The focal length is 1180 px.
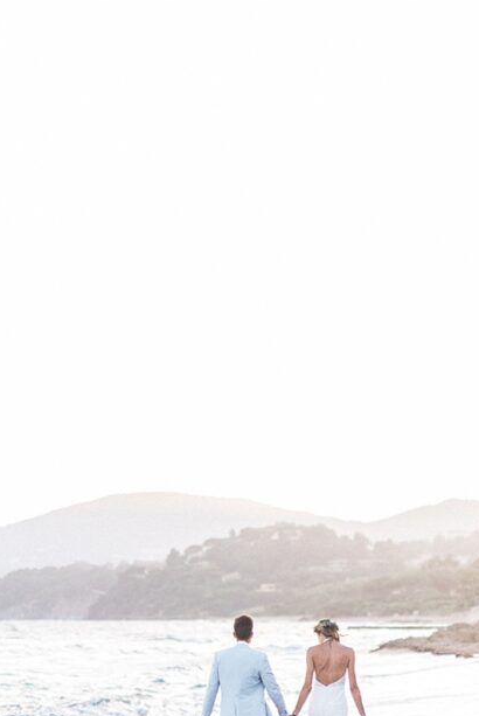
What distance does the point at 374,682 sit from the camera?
39354 millimetres

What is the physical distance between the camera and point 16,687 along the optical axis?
37392 mm

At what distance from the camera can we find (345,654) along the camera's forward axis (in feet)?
31.9

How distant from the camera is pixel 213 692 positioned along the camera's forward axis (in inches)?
389

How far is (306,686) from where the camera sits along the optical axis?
9.84 metres

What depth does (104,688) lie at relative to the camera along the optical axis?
116ft

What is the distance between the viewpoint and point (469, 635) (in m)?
79.1

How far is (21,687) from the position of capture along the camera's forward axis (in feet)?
123

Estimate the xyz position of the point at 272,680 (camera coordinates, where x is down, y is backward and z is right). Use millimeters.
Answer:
(2625, -9901, 282)

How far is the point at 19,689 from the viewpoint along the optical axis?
3639 centimetres
